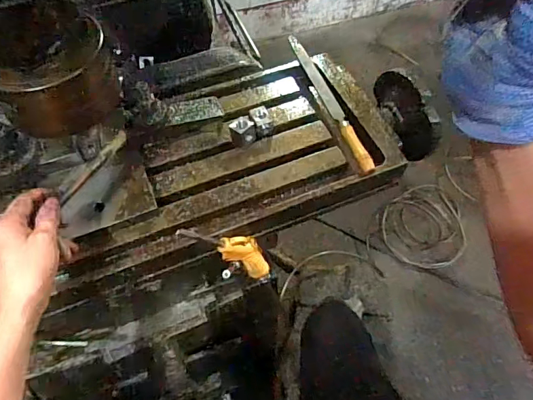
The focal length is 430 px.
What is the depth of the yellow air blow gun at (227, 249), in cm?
55.5
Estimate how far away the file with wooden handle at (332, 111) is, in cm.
64.1
